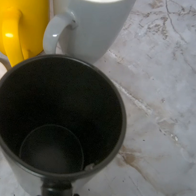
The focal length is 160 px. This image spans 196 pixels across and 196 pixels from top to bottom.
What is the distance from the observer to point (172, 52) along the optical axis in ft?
0.905

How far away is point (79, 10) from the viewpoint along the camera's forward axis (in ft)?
0.456

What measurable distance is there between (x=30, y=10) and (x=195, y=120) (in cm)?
22.8

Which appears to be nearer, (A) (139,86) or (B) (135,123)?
(B) (135,123)

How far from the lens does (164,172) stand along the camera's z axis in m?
0.201

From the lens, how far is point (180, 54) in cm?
27.8

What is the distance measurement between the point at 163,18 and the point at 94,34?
183mm

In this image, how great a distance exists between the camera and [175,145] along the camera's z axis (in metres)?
0.218

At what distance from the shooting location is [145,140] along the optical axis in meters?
0.210

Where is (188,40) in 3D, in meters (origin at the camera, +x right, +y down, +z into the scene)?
(0.129, -0.078, 0.292)

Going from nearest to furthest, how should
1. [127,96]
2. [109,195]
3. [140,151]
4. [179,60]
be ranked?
[109,195]
[140,151]
[127,96]
[179,60]

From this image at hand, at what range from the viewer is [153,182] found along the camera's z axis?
7.60 inches

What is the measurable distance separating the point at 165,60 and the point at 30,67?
218mm

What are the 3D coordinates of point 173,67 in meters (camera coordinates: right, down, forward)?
(0.100, -0.038, 0.265)

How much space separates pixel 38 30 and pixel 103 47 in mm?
75

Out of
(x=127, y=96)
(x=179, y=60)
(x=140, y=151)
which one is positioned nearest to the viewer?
(x=140, y=151)

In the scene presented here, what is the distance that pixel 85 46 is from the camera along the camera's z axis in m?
0.178

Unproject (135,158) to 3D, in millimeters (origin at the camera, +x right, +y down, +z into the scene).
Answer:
(41, 66, 198)

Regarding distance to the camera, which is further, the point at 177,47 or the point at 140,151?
the point at 177,47

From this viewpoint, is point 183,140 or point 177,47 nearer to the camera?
point 183,140

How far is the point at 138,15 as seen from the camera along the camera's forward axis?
0.293 m

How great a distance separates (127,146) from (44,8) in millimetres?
170

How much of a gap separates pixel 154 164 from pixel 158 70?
12.1cm
